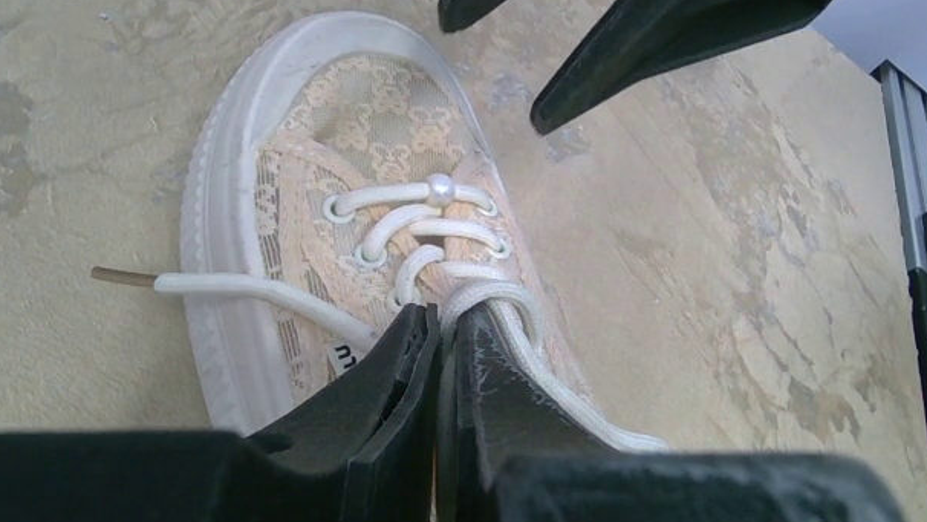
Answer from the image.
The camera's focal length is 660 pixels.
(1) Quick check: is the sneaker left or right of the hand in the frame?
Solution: left
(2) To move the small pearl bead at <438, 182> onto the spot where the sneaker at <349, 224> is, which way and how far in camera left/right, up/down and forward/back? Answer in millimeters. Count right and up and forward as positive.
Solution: [-23, -11, -11]
